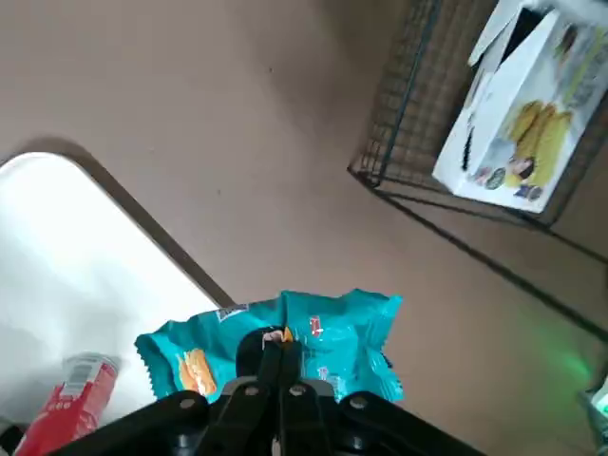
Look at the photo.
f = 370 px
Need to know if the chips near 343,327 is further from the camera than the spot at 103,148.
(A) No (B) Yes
A

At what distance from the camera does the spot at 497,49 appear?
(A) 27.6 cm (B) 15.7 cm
A

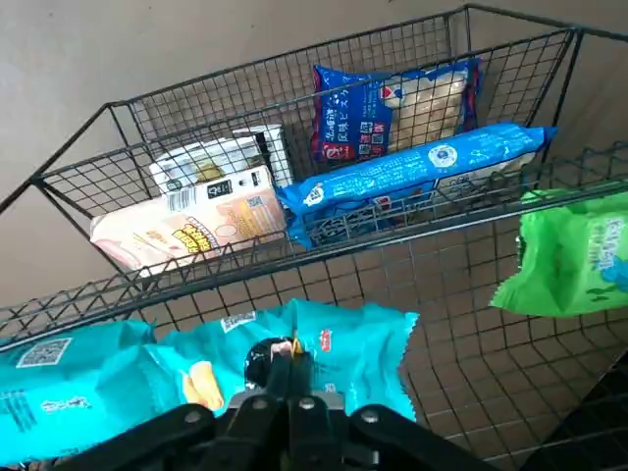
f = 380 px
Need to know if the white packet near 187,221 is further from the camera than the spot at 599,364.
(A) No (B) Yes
A

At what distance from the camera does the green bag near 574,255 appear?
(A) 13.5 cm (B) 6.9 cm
A

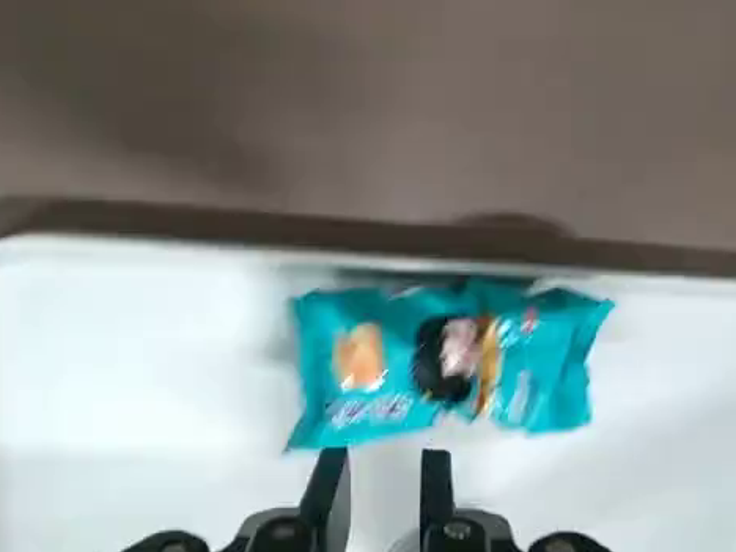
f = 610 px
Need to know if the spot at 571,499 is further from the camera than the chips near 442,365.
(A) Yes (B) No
A

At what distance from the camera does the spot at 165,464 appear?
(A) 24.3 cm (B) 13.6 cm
A

